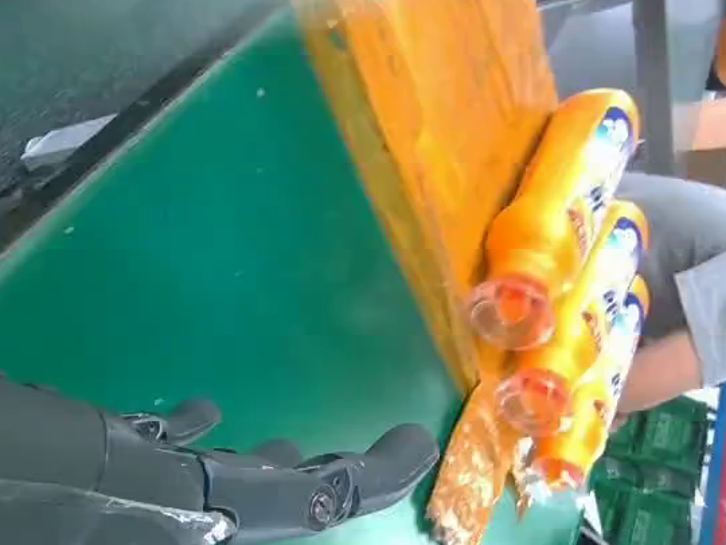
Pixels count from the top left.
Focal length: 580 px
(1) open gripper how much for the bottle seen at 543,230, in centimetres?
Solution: 7.7
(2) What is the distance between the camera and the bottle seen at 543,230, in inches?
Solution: 17.6
